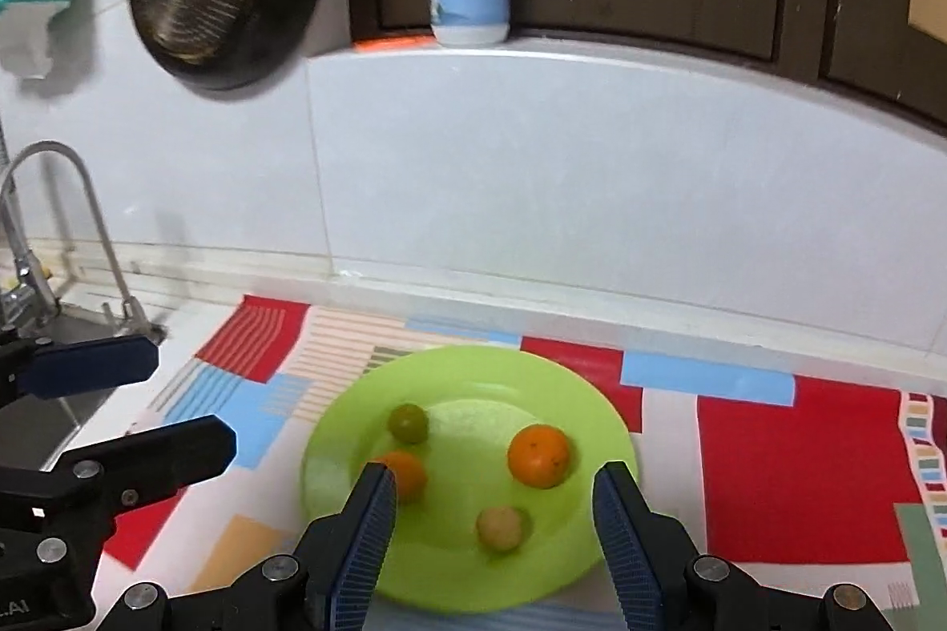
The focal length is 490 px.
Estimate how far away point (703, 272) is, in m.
0.360
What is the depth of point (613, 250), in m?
0.370
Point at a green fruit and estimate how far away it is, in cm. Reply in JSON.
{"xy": [409, 424], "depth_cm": 32.5}
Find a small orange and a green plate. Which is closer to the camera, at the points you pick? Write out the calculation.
Small orange: at (537, 456), depth ≈ 29.0 cm
Green plate: at (480, 395), depth ≈ 36.8 cm
Compare the depths: 29.0 < 36.8
Answer: small orange
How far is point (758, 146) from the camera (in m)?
0.291
